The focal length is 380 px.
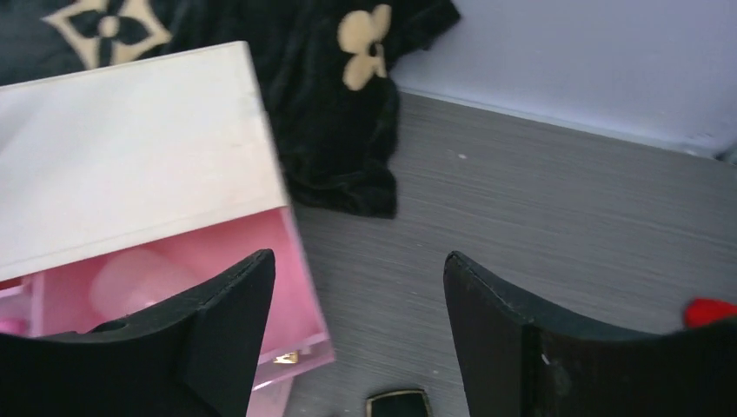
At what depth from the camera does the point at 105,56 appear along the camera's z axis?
0.419 m

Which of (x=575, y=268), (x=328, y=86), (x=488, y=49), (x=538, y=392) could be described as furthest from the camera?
(x=488, y=49)

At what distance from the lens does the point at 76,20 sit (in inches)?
16.22

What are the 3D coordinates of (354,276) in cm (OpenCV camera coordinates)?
(-1.2, 7.8, 46.3)

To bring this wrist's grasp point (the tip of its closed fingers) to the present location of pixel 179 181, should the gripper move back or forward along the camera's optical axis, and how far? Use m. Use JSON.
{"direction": "forward", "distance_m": 0.094}

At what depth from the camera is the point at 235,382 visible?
10.5 centimetres

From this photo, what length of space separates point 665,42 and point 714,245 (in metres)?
0.272

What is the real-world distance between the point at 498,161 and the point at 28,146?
523 mm

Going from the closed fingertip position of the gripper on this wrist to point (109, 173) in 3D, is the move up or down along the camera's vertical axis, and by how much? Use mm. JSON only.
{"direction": "up", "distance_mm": 44}

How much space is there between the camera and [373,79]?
462 millimetres

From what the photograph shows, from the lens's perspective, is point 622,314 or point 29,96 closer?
point 29,96

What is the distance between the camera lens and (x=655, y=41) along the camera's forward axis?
471 millimetres

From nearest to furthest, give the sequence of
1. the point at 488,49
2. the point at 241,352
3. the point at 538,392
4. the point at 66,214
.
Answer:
the point at 538,392
the point at 241,352
the point at 66,214
the point at 488,49

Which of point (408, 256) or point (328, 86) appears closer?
point (328, 86)

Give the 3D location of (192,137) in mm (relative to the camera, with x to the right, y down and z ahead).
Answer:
(-120, -53, 262)

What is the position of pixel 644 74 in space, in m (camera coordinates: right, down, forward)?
(0.385, -0.191, 0.510)

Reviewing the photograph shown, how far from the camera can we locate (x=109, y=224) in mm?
227

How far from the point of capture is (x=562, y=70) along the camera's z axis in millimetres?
536

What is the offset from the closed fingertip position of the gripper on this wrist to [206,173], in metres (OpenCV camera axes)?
(-0.100, -0.044, 0.097)

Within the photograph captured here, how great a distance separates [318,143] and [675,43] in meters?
0.464

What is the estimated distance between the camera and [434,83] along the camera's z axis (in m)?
0.609

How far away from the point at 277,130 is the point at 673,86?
21.23 inches

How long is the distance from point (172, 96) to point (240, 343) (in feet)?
0.786

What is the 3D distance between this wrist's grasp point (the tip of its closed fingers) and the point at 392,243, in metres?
0.339

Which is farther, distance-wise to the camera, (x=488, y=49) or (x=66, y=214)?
(x=488, y=49)

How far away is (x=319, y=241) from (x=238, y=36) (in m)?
0.251

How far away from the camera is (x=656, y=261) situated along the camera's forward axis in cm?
47.7
